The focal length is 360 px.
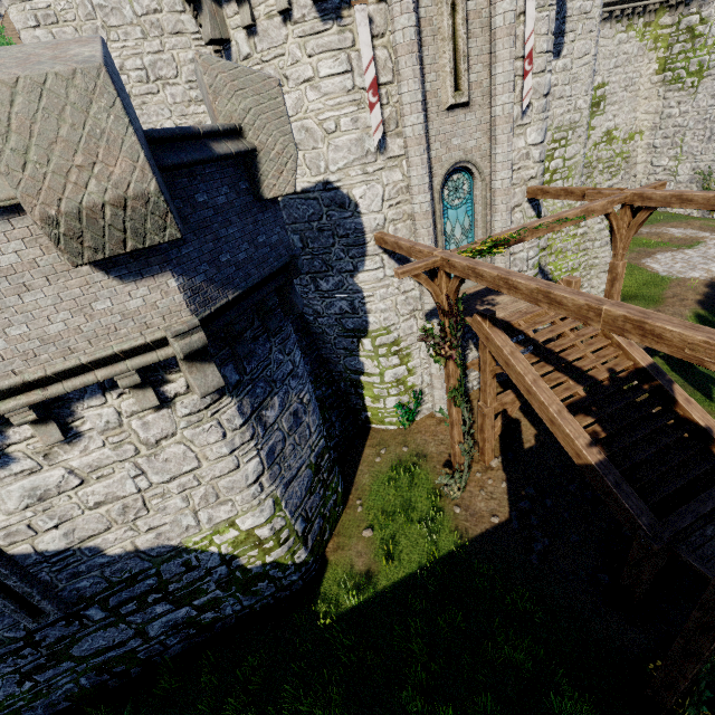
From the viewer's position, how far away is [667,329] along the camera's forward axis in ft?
13.5

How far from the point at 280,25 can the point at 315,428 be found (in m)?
10.1

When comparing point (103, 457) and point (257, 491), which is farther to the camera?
point (257, 491)

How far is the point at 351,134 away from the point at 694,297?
18589 millimetres

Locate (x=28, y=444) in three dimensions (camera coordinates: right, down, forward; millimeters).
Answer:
(-5400, 1421, 5867)

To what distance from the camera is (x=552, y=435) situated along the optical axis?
12.4m

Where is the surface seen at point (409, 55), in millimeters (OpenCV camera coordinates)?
(1260, -7330, 8672)

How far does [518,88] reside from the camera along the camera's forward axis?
419 inches

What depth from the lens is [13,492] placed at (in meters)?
6.10

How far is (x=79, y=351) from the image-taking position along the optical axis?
5164 millimetres

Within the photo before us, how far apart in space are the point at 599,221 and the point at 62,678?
2498 centimetres

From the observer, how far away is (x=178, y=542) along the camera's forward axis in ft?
25.8

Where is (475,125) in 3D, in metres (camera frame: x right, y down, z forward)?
(3.48, -6.84, 10.55)

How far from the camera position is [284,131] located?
6.50 metres

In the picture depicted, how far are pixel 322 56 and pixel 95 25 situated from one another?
6.07 m

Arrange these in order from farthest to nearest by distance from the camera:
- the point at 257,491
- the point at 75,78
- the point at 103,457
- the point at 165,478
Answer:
the point at 257,491 > the point at 165,478 > the point at 103,457 > the point at 75,78

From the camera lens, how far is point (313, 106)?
928 centimetres

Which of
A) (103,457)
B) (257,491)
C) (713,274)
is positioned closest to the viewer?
(103,457)

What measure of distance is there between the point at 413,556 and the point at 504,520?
292 centimetres

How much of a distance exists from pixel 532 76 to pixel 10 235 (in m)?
13.2

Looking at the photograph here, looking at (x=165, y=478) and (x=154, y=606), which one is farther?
(x=154, y=606)

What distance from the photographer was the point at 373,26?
28.3 feet

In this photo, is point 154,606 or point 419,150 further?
point 419,150
